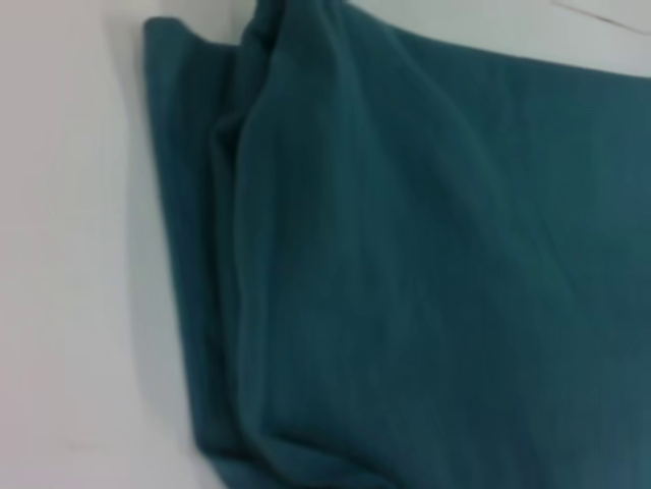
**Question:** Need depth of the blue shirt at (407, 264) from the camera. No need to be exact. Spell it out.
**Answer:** two hundred twenty-nine millimetres

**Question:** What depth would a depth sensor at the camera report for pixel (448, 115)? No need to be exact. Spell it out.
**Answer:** two hundred seventy-eight millimetres

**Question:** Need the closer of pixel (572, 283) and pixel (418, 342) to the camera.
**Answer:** pixel (418, 342)

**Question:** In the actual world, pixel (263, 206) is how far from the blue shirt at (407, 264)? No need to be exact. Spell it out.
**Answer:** sixty-three millimetres

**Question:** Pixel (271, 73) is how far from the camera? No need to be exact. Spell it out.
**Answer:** two hundred seventeen millimetres

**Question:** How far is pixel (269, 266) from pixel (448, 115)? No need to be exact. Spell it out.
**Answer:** one hundred thirty-two millimetres

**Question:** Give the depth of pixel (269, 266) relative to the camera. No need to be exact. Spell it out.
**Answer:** one hundred ninety millimetres

